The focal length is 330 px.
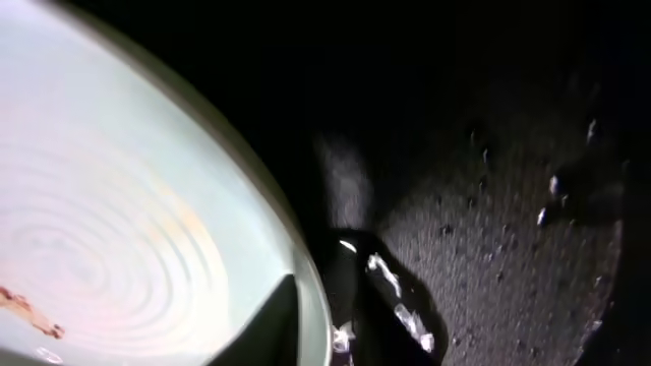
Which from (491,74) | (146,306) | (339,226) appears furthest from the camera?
(146,306)

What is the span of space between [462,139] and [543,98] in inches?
0.72

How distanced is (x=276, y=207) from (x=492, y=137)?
57 millimetres

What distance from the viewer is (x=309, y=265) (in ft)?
0.324

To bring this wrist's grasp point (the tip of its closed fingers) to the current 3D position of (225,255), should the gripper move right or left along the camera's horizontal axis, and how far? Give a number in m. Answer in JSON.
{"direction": "left", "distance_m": 0.030}

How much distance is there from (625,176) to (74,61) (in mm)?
132

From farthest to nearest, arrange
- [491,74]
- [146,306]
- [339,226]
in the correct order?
1. [146,306]
2. [339,226]
3. [491,74]

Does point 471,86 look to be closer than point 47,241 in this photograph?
Yes

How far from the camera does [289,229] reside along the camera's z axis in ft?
0.303

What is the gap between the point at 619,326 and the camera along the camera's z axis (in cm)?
10.0

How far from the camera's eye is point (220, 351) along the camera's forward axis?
0.127 m

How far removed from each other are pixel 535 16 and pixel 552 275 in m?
0.071

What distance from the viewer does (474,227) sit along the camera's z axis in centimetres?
8.9

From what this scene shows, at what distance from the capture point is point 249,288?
108 millimetres

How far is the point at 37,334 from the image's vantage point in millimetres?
141

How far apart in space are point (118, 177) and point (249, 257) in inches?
1.71

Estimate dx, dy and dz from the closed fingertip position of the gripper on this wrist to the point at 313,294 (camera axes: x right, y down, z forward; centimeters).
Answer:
(-0.3, 0.1, 0.9)

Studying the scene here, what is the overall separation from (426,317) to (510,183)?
0.175 ft

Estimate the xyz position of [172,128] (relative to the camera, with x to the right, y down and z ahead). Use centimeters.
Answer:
(-3.7, -1.3, 8.2)

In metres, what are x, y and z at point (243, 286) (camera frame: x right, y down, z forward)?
(-0.026, 0.034, 0.107)

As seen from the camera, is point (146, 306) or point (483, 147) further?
point (146, 306)

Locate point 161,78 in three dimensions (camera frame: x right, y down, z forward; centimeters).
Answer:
(-3.7, -2.4, 7.6)

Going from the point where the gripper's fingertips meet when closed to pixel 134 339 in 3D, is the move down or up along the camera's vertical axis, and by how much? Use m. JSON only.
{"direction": "down", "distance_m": 0.028}

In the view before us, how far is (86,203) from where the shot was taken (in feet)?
0.321

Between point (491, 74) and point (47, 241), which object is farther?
point (47, 241)

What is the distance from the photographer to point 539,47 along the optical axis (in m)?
0.067

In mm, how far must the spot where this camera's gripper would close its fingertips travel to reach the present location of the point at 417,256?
31
